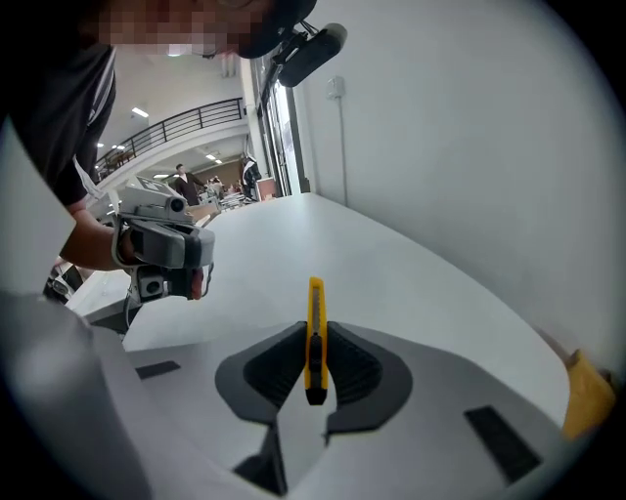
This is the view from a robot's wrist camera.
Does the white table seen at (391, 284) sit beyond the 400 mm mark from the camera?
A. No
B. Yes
A
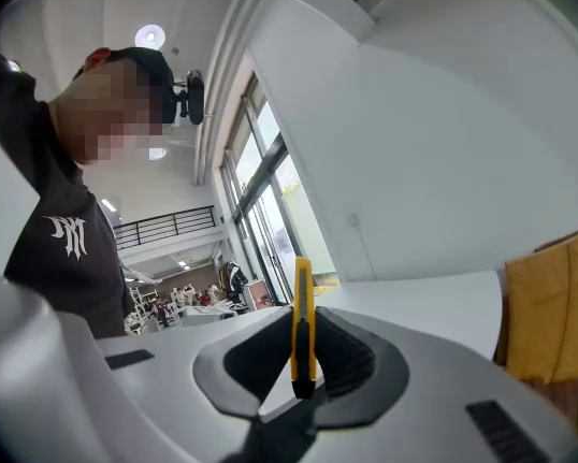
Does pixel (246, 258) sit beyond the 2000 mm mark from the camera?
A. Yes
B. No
A
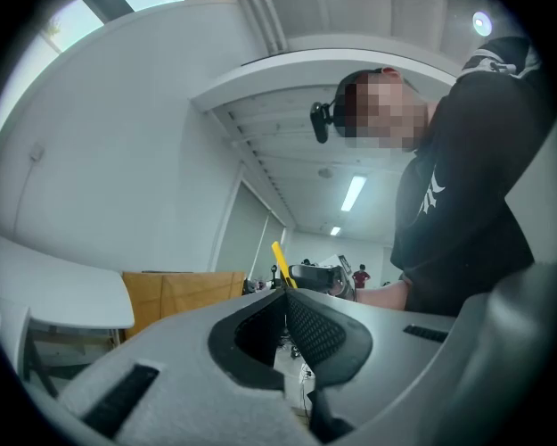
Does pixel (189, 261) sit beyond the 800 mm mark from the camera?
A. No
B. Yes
B
